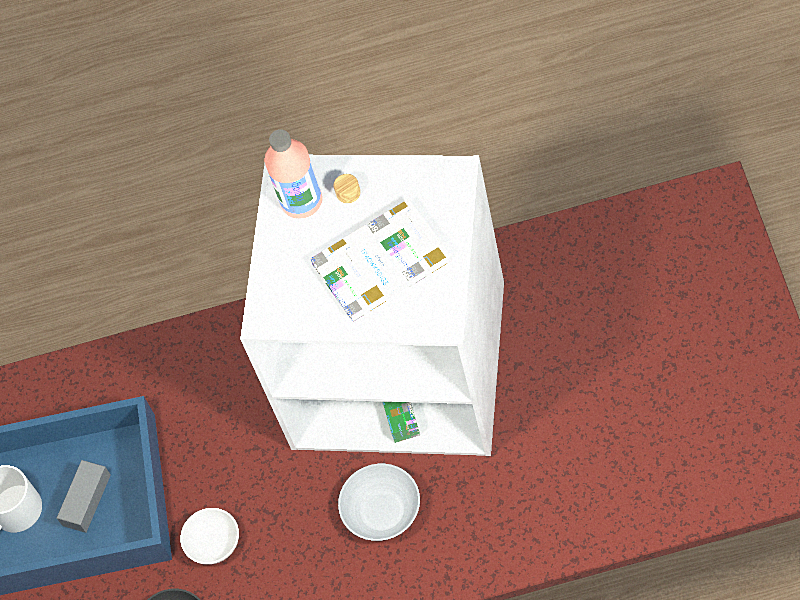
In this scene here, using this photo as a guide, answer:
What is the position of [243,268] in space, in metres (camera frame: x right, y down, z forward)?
(-0.345, -0.069, 4.639)

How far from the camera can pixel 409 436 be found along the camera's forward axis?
338.4 centimetres

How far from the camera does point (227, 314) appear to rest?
11.654 ft

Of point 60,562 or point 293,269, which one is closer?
point 293,269

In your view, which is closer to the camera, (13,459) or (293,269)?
(293,269)

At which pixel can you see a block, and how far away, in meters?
(83, 496), 3.389 meters

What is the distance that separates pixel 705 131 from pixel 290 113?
94.1cm

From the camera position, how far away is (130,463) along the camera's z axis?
3446 mm

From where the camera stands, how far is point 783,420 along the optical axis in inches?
131.03

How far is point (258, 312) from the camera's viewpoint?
3.076 meters

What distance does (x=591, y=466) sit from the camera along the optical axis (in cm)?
333.7

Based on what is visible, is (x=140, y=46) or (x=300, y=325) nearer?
(x=300, y=325)

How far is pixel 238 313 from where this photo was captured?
3550 mm

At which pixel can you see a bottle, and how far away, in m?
[292,176], 3.033 m

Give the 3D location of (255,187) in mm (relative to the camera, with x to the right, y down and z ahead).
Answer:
(-325, -253, 4731)

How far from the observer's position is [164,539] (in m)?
3.333

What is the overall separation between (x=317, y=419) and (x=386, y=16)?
1.700 meters

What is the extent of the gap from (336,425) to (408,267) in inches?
18.09

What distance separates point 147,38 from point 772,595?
1.968 meters
